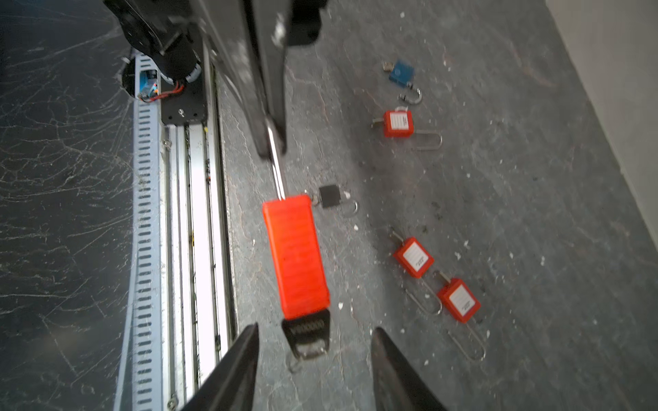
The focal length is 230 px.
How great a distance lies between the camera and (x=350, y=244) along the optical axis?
0.36 m

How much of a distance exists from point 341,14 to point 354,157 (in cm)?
28.8

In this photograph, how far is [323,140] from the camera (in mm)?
400

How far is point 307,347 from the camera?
10.6 cm

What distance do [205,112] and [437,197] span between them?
16.37 inches

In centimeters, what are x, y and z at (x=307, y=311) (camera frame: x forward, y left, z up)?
(9.6, 0.3, -4.1)

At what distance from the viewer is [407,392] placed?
62mm

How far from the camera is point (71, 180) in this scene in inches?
14.07

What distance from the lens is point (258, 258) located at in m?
0.35

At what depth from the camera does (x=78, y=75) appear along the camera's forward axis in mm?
397

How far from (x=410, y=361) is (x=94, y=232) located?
49.7 cm

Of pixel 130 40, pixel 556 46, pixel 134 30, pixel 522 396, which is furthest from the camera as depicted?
pixel 556 46

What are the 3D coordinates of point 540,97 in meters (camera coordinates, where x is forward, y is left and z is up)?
(0.445, -0.436, 0.196)

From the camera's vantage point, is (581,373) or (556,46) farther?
(556,46)

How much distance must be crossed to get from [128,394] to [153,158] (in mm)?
310

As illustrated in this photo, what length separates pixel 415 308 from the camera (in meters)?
0.35

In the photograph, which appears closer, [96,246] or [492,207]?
[96,246]

